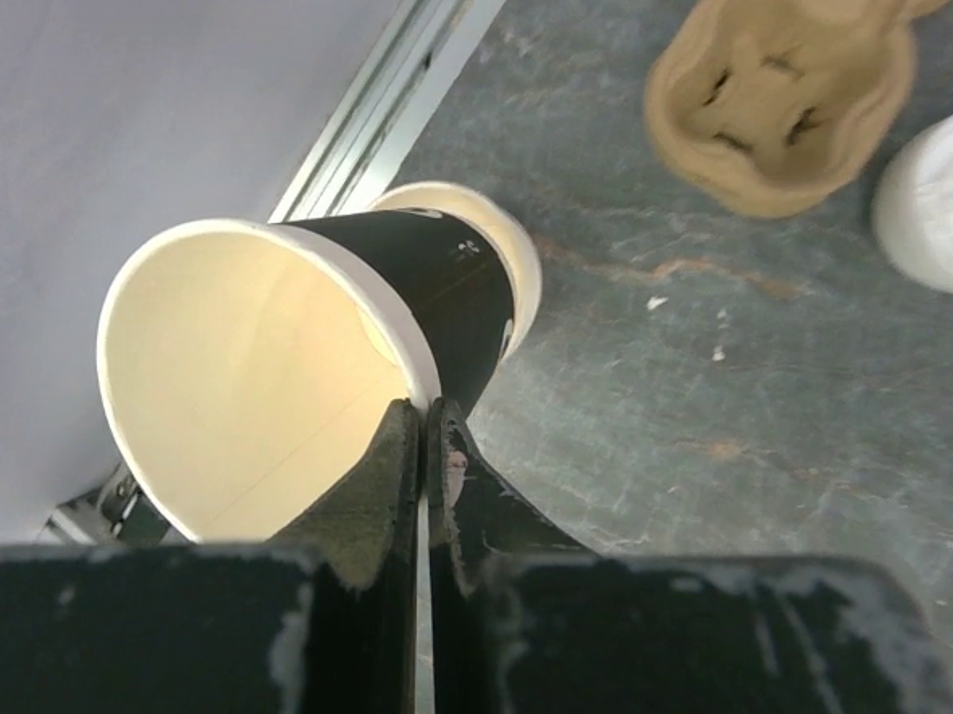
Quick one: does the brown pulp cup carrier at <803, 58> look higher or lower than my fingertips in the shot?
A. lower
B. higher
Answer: B. higher
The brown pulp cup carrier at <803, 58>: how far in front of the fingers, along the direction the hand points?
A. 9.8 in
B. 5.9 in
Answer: A. 9.8 in
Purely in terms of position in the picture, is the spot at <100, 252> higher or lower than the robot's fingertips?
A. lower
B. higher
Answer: B. higher
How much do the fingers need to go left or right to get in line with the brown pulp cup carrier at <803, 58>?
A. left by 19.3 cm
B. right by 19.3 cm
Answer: B. right by 19.3 cm
